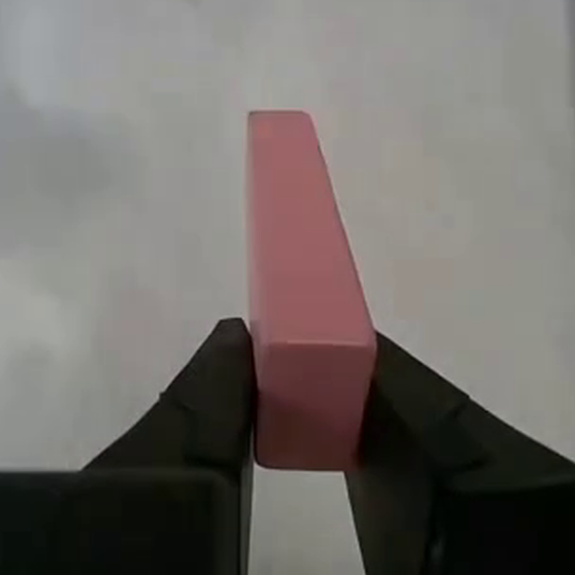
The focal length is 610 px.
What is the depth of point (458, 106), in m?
0.297
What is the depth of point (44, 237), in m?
0.222
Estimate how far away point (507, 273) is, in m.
0.284
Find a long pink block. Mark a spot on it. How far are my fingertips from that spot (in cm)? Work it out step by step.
Where the fingertips would meet: pixel (274, 349), depth ≈ 11.0 cm
Long pink block: pixel (305, 322), depth ≈ 7.8 cm
Ahead = object depth − fingertip depth = 7.8 − 11.0 = -3.2 cm
Right of the fingertips ≈ 0.1 cm
Down from the fingertips ≈ -0.9 cm
Distance = √(ahead² + right² + down²) = √((-3.2)² + 0.1² + (-0.9)²) = 3.3 cm
